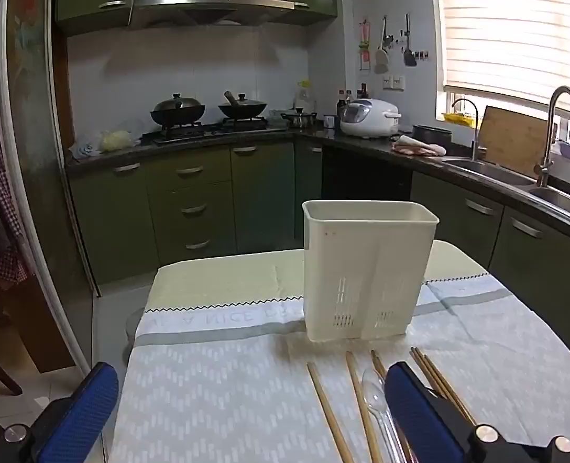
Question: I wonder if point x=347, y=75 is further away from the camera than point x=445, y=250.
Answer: yep

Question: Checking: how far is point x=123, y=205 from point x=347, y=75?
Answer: That's roughly 1.63 m.

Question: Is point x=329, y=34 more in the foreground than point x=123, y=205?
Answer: nope

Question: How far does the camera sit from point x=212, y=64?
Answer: Its depth is about 2.00 m.

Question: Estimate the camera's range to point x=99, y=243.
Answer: Roughly 1.54 m.

